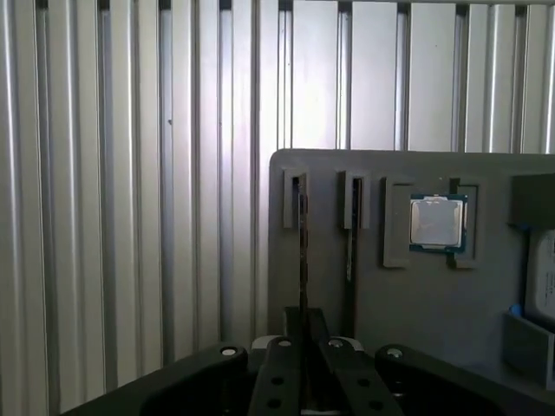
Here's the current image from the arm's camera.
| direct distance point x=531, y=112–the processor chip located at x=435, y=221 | 4.1 inches |
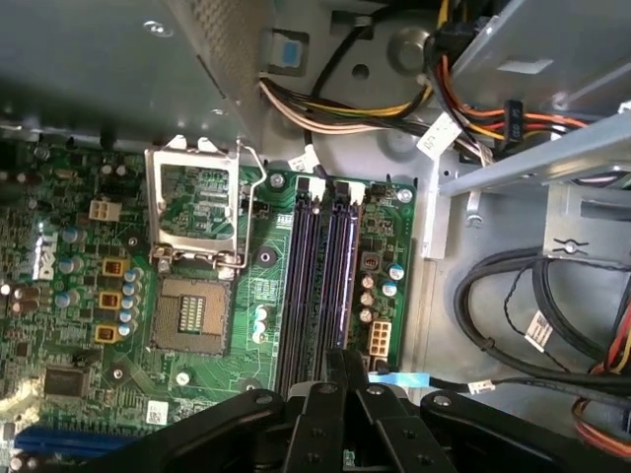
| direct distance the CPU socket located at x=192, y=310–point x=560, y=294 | 8.5 inches |
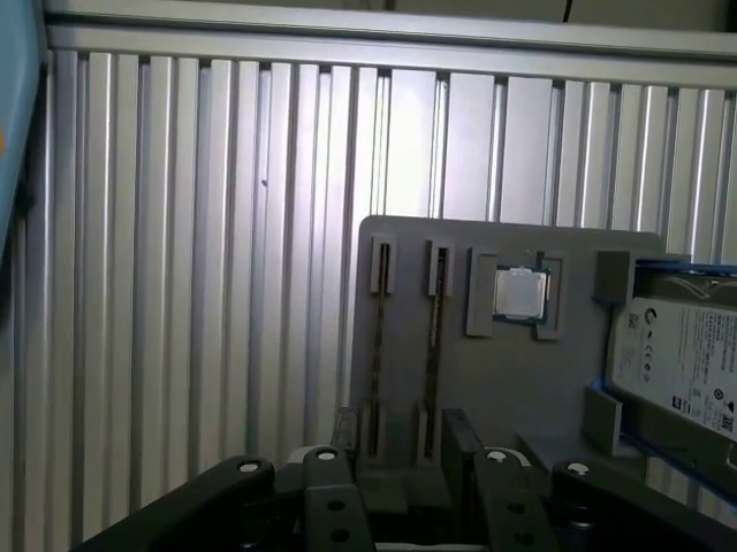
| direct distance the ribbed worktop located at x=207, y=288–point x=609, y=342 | 10.7 inches |
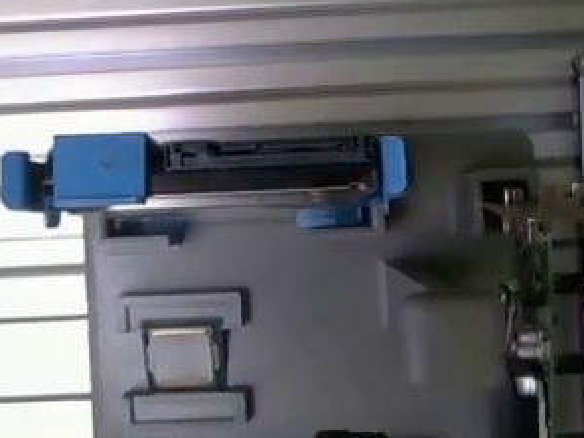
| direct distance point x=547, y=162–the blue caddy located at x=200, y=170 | 8.5 inches |
